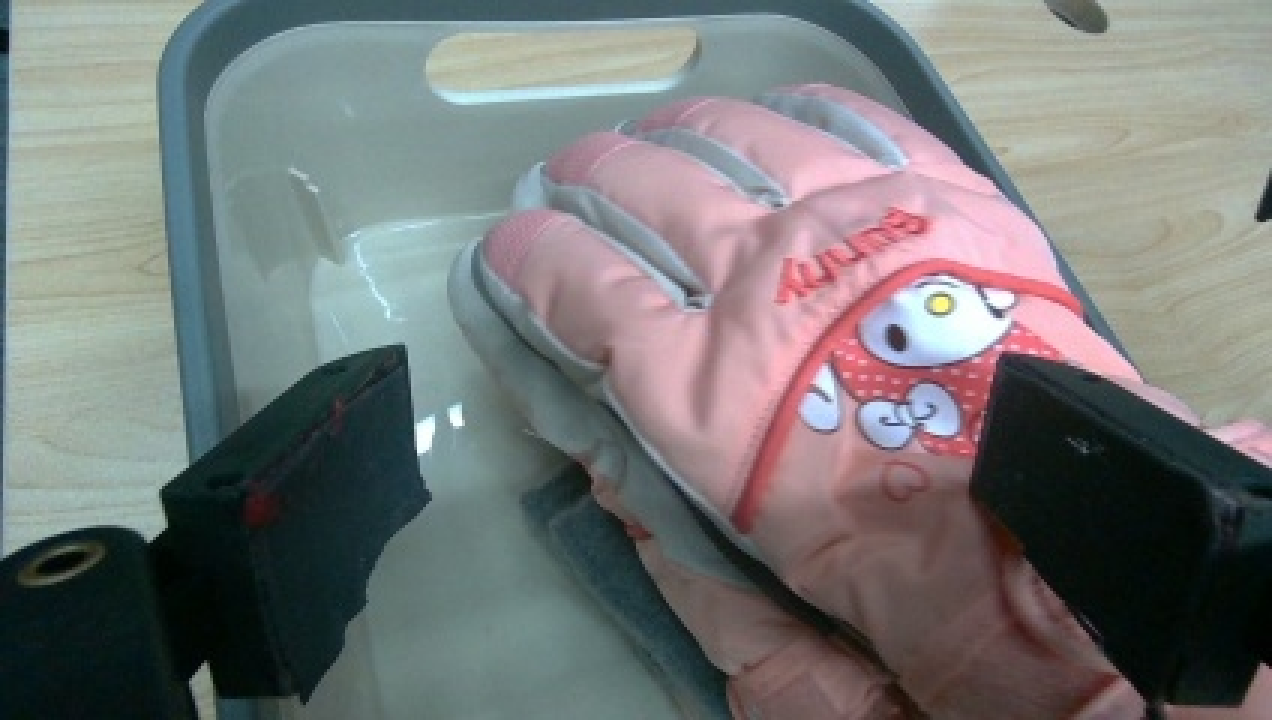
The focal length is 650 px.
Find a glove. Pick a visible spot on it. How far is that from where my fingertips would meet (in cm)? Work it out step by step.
Where the fingertips would meet: at (691, 403), depth ≈ 11.4 cm
Glove: at (757, 283), depth ≈ 10.5 cm
Ahead = object depth − fingertip depth = 10.5 − 11.4 = -0.9 cm
Right of the fingertips ≈ 1.0 cm
Down from the fingertips ≈ -2.0 cm
Distance = √(ahead² + right² + down²) = √((-0.9)² + 1.0² + (-2.0)²) = 2.4 cm
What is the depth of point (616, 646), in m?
0.183
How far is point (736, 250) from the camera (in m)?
0.111
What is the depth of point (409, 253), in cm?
22.0
